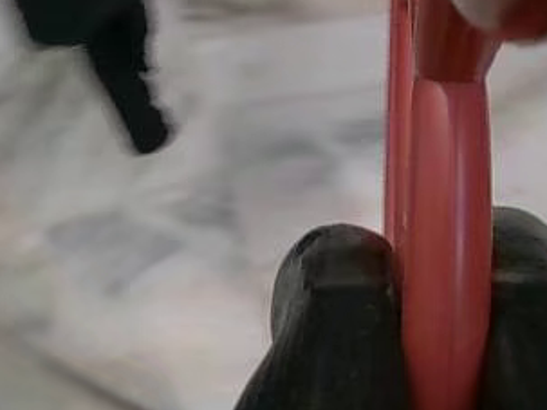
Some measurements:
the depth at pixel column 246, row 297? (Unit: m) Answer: ~0.937m
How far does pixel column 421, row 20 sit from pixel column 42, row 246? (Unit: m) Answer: ~1.045m
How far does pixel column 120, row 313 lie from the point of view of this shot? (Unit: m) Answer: ~0.985m
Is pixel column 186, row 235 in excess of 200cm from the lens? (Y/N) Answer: N
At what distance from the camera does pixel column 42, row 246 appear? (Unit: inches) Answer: ~41.7in
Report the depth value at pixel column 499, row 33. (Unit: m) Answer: ~0.067m
